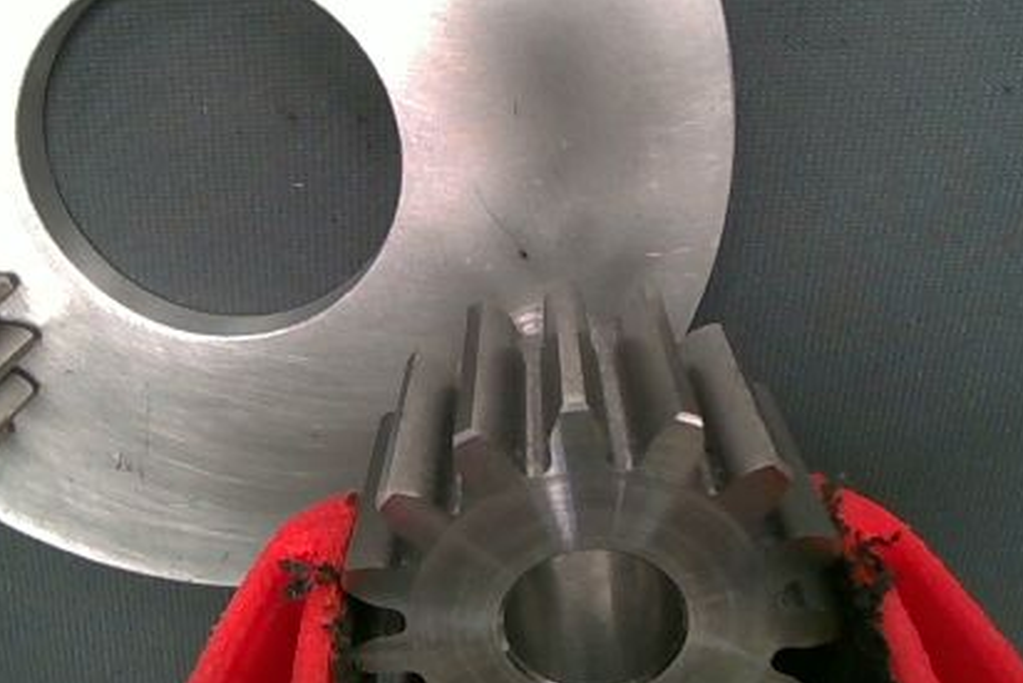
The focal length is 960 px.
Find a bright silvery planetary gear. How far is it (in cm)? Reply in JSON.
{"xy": [594, 535], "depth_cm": 7.7}
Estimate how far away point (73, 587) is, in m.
0.153
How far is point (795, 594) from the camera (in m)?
0.080
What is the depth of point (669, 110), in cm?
11.9
